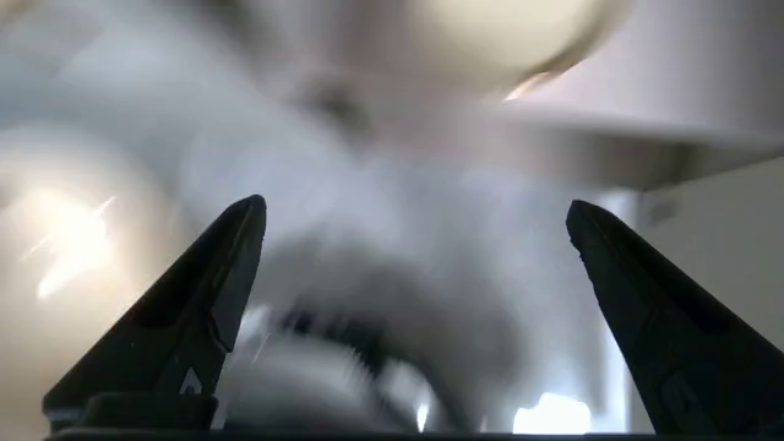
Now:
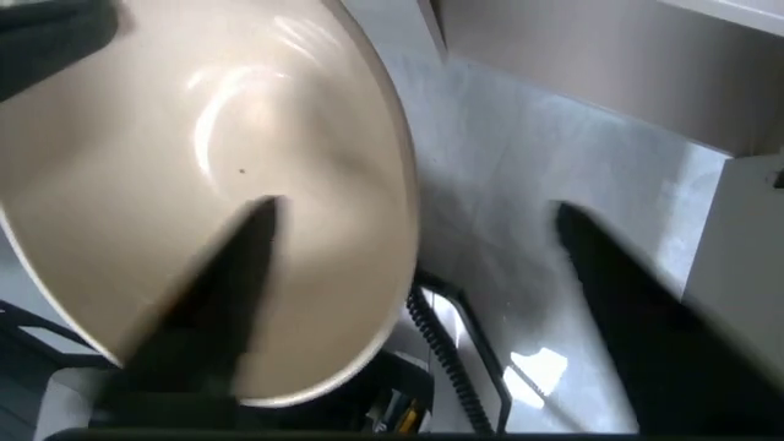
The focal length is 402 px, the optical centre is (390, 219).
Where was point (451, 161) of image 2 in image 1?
[401, 240]
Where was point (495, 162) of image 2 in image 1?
[441, 234]
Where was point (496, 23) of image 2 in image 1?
[410, 120]
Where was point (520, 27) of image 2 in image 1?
[430, 120]
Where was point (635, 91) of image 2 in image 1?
[538, 155]
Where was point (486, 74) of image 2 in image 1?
[416, 159]
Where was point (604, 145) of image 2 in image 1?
[532, 202]
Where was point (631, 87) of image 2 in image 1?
[534, 152]
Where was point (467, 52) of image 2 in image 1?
[391, 147]
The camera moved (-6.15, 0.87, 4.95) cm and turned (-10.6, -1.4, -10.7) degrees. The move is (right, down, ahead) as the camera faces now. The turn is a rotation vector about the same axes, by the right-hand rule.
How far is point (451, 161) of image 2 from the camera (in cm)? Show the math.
Same point in image 1: (401, 240)
Lens distortion: small
With the camera's turn undone = (401, 240) rotated by (10.6, 1.4, 10.7) degrees = (414, 168)
Parallax in x = 414 - 451 = -37 px
Pixels from centre = 414 - 390 = 24 px
Depth = (focal length * move right - pixels from centre * move ahead) / parallax = (402 * (-6.15) - 24 * 4.95) / (-37) = (-2472.3 - 118.8) / (-37) = -2591.1 / (-37) = 70.0 cm
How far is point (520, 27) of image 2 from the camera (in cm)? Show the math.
Same point in image 1: (430, 120)
Lens distortion: small
With the camera's turn undone = (430, 120) rotated by (10.6, 1.4, 10.7) degrees = (469, 47)
Parallax in x = 469 - 520 = -51 px
Pixels from centre = 469 - 390 = 79 px
Depth = (focal length * move right - pixels from centre * move ahead) / parallax = (402 * (-6.15) - 79 * 4.95) / (-51) = (-2472.3 - 391.05) / (-51) = -2863.35 / (-51) = 56.1 cm
